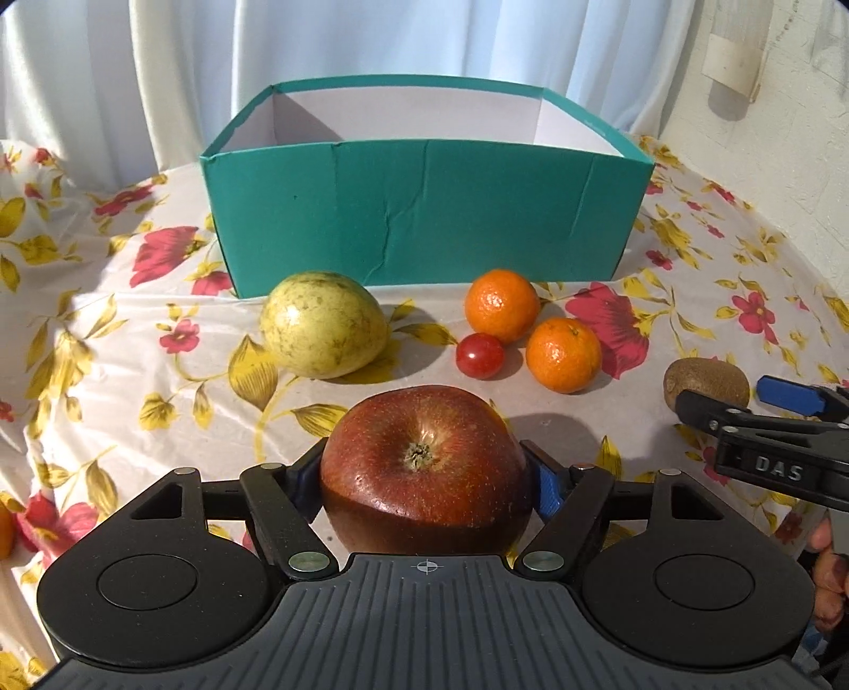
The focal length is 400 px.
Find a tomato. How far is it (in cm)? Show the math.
Location: (480, 354)
Edges: (455, 350), (504, 362)
Size in the image = √((504 − 455)² + (362 − 350)²) = 50 px
True size ≈ 2.8 cm
Distance from the camera = focal length × true size / size in the image = 400 × 2.8 / 50 = 22.4 cm
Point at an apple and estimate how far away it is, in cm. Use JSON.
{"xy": [424, 467], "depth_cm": 9.8}
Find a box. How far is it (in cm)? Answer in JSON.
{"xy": [424, 212], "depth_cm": 22.6}
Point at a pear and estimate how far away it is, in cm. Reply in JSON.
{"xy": [323, 324], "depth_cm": 17.9}
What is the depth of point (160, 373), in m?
0.211
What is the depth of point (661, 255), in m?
0.337
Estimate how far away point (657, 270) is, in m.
0.318
